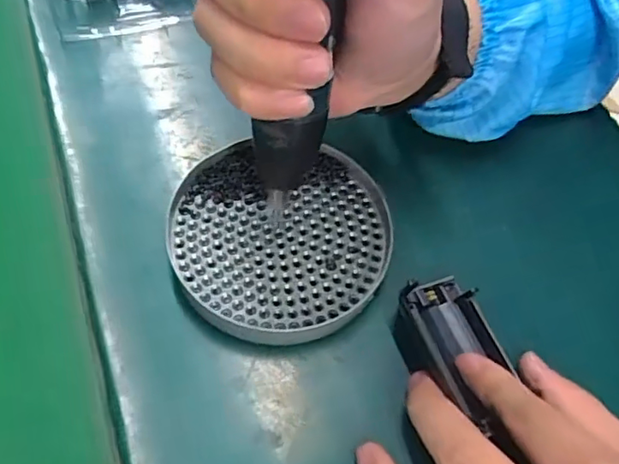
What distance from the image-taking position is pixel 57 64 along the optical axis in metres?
0.357

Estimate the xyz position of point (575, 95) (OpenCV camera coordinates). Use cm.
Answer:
(16.2, -8.3, 35.9)

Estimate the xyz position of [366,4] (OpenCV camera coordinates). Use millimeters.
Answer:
(20, -81, 206)

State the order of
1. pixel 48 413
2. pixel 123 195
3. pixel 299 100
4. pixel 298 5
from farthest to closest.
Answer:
pixel 123 195
pixel 48 413
pixel 299 100
pixel 298 5

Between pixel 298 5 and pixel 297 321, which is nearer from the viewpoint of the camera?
pixel 298 5

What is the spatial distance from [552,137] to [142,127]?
256mm

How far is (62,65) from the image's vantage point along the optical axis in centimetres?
35.7

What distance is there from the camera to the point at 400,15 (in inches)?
8.13

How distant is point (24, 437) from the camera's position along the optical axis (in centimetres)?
26.8

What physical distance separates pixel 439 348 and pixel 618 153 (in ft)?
0.614

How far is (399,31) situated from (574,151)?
0.681 feet

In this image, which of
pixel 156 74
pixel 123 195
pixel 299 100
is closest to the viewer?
pixel 299 100

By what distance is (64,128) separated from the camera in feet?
1.080

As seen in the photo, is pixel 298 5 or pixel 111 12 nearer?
pixel 298 5

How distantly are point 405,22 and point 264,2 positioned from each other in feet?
0.172

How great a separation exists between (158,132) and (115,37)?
8.8 centimetres

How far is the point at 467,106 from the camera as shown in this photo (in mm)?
309

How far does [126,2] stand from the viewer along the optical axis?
14.82 inches

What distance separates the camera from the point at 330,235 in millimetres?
304

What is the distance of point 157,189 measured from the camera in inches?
12.60

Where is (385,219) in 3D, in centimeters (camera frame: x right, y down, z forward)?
(4.1, -0.7, 31.2)

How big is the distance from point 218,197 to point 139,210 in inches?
1.78
